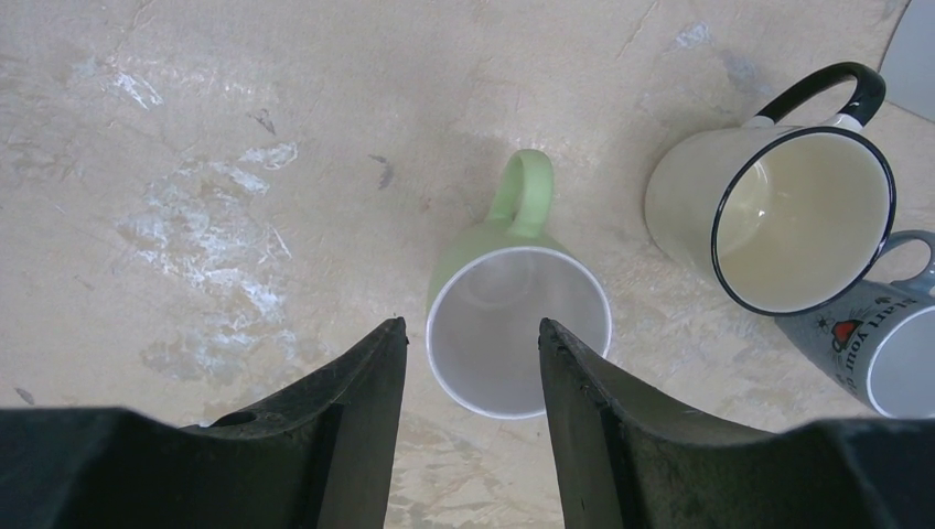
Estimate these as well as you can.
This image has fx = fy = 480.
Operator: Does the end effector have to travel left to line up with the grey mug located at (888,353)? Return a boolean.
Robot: false
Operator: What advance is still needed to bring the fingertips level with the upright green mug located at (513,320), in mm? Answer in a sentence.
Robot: Along the tool axis, the upright green mug located at (513,320) sits beyond the tool tip by 99 mm.
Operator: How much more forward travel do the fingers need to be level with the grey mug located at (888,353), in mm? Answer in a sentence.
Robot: The approach depth from the fingertips to the grey mug located at (888,353) is about 53 mm.
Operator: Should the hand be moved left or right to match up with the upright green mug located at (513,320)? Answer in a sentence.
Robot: The side of the gripper that the upright green mug located at (513,320) is on is the right.
